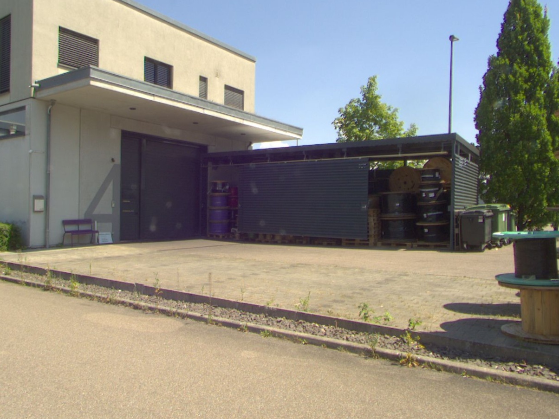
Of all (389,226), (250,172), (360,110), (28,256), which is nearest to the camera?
(28,256)

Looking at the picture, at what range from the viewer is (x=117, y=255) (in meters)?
12.7

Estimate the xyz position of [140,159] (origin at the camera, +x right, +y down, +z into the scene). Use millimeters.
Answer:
(-5671, -1963, 18050)

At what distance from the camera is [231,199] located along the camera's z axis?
21.6 metres

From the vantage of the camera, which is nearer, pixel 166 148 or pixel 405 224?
pixel 405 224

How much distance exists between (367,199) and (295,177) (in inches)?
116

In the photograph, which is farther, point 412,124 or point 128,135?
point 412,124

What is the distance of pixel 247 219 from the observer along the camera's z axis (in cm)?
1911

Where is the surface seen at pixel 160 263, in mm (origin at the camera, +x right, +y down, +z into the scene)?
(-2969, 1293, 11128)

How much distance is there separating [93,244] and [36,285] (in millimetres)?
7139

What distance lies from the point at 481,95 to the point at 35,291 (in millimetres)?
17758

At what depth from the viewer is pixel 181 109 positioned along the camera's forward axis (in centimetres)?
1563

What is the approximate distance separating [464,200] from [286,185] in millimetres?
6181

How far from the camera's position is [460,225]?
15.0 metres

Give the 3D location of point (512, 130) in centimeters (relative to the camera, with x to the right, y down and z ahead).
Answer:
(839, -278, 1798)

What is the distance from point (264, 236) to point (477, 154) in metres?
8.64

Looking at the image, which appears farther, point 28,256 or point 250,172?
point 250,172

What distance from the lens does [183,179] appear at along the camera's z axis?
20.3 metres

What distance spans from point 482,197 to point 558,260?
15.5m

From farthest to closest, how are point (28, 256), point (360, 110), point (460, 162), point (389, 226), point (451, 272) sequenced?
point (360, 110), point (389, 226), point (460, 162), point (28, 256), point (451, 272)

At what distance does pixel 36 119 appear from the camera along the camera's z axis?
13.8 metres

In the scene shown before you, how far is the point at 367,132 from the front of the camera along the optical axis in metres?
24.3

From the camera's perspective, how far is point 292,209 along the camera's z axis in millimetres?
18010
